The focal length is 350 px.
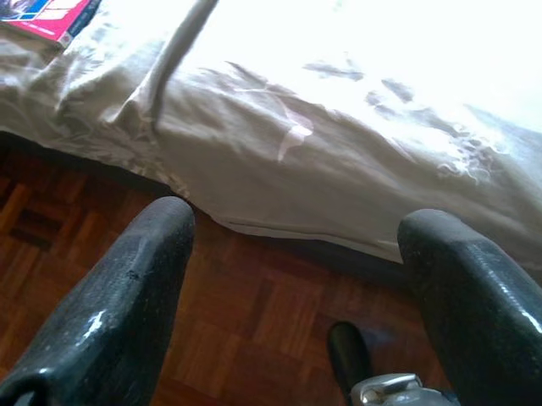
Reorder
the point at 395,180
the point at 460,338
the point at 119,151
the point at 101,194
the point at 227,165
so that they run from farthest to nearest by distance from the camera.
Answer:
1. the point at 101,194
2. the point at 119,151
3. the point at 227,165
4. the point at 395,180
5. the point at 460,338

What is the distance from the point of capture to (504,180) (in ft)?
0.931

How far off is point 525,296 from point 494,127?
0.283m

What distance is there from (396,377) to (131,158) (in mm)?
384

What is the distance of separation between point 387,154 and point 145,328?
0.279 meters

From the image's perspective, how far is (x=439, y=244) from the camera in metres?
0.080

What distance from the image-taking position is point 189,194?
0.440 meters

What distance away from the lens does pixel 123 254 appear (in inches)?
2.65

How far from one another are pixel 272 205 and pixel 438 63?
0.712ft

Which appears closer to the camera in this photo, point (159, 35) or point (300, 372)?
point (159, 35)

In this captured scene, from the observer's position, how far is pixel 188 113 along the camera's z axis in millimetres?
352

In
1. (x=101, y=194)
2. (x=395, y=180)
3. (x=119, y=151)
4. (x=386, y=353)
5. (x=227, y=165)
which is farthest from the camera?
(x=101, y=194)

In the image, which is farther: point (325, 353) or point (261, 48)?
point (325, 353)

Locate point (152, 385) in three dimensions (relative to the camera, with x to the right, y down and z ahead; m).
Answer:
(-0.027, 0.040, 0.071)

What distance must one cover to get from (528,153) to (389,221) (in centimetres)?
12.8

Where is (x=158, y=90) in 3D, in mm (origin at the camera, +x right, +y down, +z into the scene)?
(-126, -116, 358)

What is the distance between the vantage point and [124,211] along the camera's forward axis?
2.691ft

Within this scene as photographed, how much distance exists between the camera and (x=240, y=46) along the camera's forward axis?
0.351m

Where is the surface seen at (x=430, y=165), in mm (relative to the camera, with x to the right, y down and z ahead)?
(134, -30, 297)

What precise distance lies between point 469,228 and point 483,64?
0.299m

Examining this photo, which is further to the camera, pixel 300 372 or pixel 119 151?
pixel 300 372

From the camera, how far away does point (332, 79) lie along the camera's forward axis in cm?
32.6

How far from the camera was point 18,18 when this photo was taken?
39.0cm
